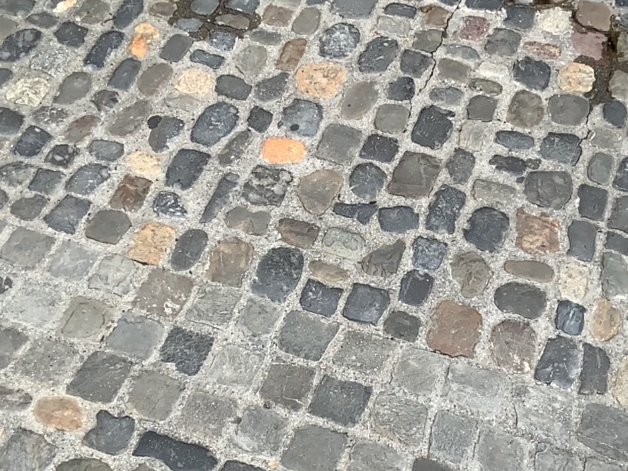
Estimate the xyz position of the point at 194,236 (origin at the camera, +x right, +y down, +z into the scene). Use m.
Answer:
(-0.25, 0.00, 1.78)

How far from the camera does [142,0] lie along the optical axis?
2.26 m

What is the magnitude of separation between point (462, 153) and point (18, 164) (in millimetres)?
991

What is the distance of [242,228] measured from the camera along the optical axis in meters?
1.79

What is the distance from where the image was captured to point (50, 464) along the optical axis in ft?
4.80

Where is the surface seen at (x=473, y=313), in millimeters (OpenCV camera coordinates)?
(315, 152, 1659)

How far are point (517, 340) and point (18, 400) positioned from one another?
3.08 ft

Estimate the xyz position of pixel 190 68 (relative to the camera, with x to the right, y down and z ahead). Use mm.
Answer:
(-301, -404, 2096)

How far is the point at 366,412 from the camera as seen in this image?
154 centimetres

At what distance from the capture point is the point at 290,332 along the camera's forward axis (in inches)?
64.5

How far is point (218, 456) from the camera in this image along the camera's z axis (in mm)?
1476

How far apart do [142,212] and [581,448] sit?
1.01 meters

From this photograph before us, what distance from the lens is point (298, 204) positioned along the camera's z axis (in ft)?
5.99

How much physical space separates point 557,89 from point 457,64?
0.25 metres

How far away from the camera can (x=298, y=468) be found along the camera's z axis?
1.46 m

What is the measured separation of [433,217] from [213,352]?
55 cm

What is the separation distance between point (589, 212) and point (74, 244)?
109cm

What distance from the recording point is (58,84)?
2071 millimetres
